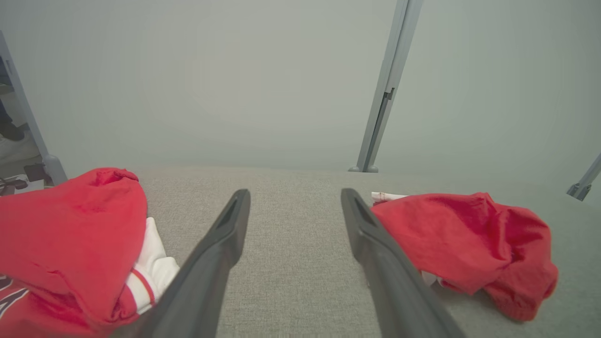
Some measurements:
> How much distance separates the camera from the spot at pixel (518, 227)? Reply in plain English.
Seen from the camera, the spot at pixel (518, 227) lies at a depth of 23 centimetres.
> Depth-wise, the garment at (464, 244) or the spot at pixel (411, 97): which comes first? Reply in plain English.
In this photo, of the garment at (464, 244) and the spot at pixel (411, 97), the one closer to the camera is the garment at (464, 244).
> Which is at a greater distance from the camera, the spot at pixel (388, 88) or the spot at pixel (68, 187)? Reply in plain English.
Between the spot at pixel (68, 187) and the spot at pixel (388, 88), the one that lies farther from the camera is the spot at pixel (388, 88).
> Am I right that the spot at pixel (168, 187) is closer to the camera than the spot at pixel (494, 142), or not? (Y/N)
Y
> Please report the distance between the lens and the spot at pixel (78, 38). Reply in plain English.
The camera depth at the spot at pixel (78, 38) is 52 centimetres.
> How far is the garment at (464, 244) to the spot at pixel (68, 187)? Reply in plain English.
The vector from the garment at (464, 244) to the spot at pixel (68, 187) has a length of 45 centimetres.
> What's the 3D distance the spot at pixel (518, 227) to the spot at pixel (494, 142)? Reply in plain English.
The 3D distance between the spot at pixel (518, 227) and the spot at pixel (494, 142) comes to 77 centimetres.
